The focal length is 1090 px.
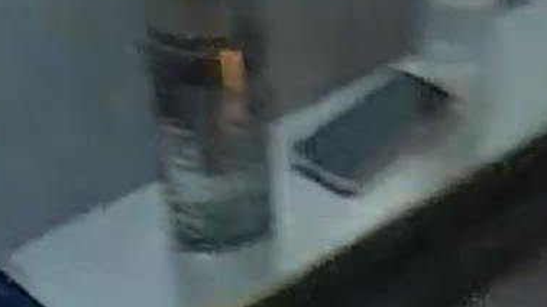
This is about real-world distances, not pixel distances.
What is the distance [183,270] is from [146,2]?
0.794 ft

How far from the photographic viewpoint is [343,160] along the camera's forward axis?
3.121 ft

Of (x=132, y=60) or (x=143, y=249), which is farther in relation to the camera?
(x=143, y=249)

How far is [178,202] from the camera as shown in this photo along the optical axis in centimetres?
85.9

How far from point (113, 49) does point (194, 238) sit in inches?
6.82

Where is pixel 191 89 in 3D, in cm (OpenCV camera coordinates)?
(-5.8, -4.6, 78.8)

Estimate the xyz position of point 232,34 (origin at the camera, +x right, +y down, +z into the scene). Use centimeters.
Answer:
(-2.8, -8.1, 74.5)

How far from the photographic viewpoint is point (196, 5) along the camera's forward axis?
74.3 cm

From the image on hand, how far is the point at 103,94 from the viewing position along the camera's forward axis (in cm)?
81.8

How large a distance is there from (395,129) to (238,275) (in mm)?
214

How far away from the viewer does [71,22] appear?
30.72 inches

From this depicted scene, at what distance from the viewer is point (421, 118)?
994 millimetres

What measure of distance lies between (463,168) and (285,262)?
20.8 centimetres

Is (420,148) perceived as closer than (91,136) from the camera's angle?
No

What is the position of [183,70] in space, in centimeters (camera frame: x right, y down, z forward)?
(-6.4, -5.9, 77.7)

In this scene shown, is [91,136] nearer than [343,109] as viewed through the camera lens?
Yes

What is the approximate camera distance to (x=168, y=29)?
752 millimetres

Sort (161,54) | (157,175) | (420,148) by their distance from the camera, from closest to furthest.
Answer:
(161,54) → (157,175) → (420,148)

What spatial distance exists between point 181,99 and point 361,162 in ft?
0.706

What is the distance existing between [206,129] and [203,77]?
1.98 inches

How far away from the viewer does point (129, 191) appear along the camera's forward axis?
0.865 meters

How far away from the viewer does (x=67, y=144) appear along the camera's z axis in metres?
0.856

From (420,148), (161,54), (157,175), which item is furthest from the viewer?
(420,148)
